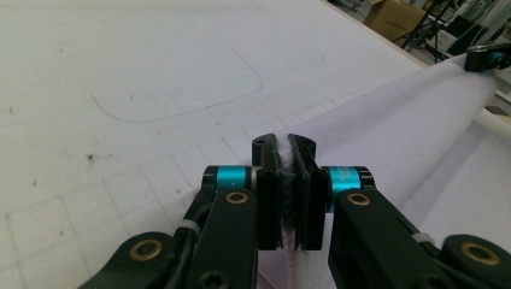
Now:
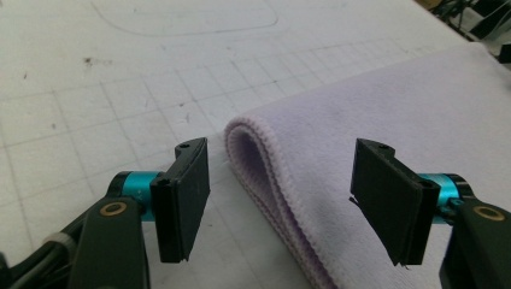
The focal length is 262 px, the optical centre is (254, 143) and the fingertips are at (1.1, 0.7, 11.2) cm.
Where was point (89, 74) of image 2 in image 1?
[92, 171]
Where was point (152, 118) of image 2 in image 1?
[151, 210]
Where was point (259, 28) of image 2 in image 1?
[246, 96]
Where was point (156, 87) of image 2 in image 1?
[153, 176]
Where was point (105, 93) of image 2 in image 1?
[107, 189]
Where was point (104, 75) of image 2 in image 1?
[105, 170]
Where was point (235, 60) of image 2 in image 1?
[225, 136]
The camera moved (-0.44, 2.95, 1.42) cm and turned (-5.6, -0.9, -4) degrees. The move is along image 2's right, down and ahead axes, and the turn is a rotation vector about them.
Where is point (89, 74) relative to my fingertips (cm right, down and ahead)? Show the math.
Match in image 1: (92, 171)
Lens distortion: small
With the camera's turn undone = (92, 171) rotated by (5.6, 0.9, 4) degrees = (98, 134)
Parallax in y = 134 − 74 = 60 px
Pixels from centre = 134 − 143 = -9 px
Depth = (focal length × move down − pixels from centre × move ahead) / parallax = (262 × 2.95 − (-9) × 1.42) / 60 = (772.9 − (-12.78)) / 60 = 785.68 / 60 = 13.1 cm
Right of the camera = (x − centre x) × depth / focal length = (89 − 254) × 13.1 / 262 = -8.2 cm
Down from the camera = (y − centre y) × depth / focal length = (74 − 143) × 13.1 / 262 = -3.4 cm
Offset = (right, down, depth) − fingertips = (-8.2, -3.4, 13.1) − (1.1, 0.7, 11.2) = (-9.3, -4.1, 1.9) cm
Would the fingertips close on that exact spot? no
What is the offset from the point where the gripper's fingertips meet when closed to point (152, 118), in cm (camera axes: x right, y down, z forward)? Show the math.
Match in image 1: (151, 210)
Lens distortion: small
With the camera's turn undone = (151, 210) rotated by (5.6, 0.9, 4) degrees = (154, 176)
Parallax in y = 176 − 118 = 58 px
Pixels from centre = 176 − 143 = 33 px
Depth = (focal length × move down − pixels from centre × move ahead) / parallax = (262 × 2.95 − 33 × 1.42) / 58 = (772.9 − 46.86) / 58 = 726.04 / 58 = 12.5 cm
Right of the camera = (x − centre x) × depth / focal length = (152 − 254) × 12.5 / 262 = -4.9 cm
Down from the camera = (y − centre y) × depth / focal length = (118 − 143) × 12.5 / 262 = -1.2 cm
Offset = (right, down, depth) − fingertips = (-4.9, -1.2, 12.5) − (1.1, 0.7, 11.2) = (-6.0, -1.9, 1.3) cm
Would the fingertips close on that exact spot? no
